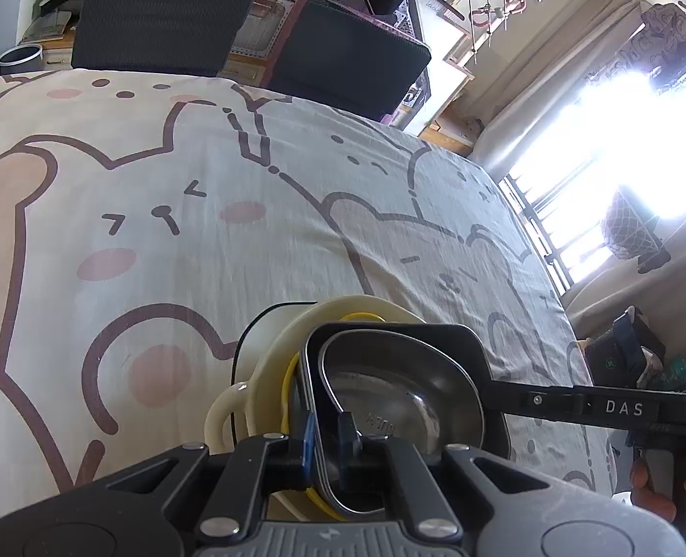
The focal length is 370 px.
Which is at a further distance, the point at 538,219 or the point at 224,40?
the point at 538,219

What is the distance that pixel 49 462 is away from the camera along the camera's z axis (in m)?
0.150

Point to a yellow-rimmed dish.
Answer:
[290,373]

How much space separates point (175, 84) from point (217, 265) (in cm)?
30.9

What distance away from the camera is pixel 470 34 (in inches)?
69.15

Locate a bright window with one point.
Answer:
[625, 137]

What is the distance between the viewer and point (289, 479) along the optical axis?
0.282 feet

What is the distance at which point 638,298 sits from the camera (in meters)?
1.581

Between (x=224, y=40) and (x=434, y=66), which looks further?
(x=434, y=66)

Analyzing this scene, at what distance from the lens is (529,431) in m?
0.368

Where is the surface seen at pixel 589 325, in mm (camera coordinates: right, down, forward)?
(1492, 226, 1861)

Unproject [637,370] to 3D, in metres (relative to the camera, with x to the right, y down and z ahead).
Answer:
(1.399, 0.361, 1.288)

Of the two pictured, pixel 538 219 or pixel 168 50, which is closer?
pixel 168 50

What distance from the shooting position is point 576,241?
2.211 m

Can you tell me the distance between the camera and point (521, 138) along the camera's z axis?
238.1 centimetres

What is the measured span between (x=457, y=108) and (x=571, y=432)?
2895 mm

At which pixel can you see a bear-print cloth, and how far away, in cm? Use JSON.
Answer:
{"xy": [181, 196], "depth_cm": 31.6}

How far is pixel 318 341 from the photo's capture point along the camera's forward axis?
18.5 cm

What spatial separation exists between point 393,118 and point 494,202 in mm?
1859

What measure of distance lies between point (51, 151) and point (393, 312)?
1.191ft
